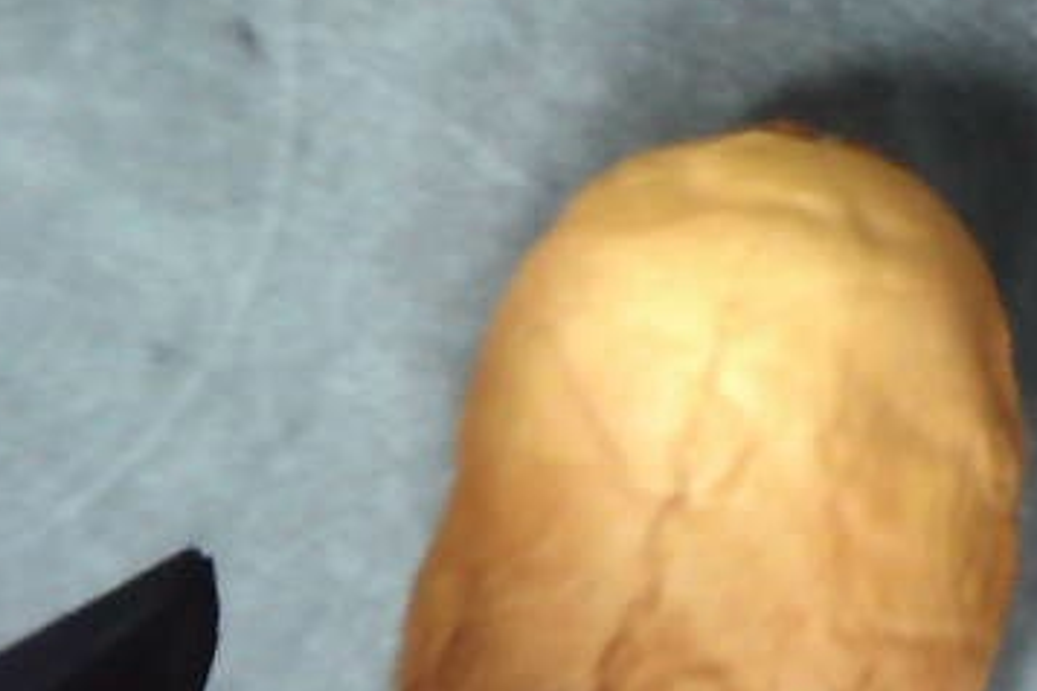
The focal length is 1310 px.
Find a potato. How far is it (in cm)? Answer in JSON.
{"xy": [713, 596], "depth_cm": 10.5}
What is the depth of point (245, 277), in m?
0.158
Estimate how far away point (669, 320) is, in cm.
10.5
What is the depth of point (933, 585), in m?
0.105
